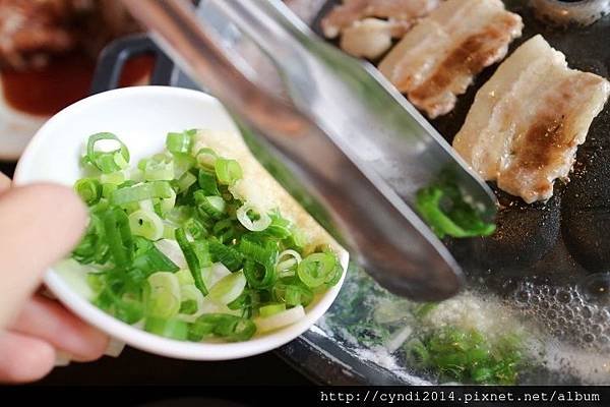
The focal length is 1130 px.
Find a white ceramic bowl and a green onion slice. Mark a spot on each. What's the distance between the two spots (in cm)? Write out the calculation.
White ceramic bowl: at (142, 138), depth ≈ 37.9 cm
Green onion slice: at (191, 259), depth ≈ 34.6 cm
Offset in the image plane ≈ 4.4 cm
Depth offset = 37.9 - 34.6 = 3.3 cm
Straight-line distance = √(offset in the image plane² + depth offset²) = √(4.4² + 3.3²) = 5.5 cm
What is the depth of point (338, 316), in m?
0.39
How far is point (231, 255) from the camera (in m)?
0.35
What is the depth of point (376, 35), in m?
0.46
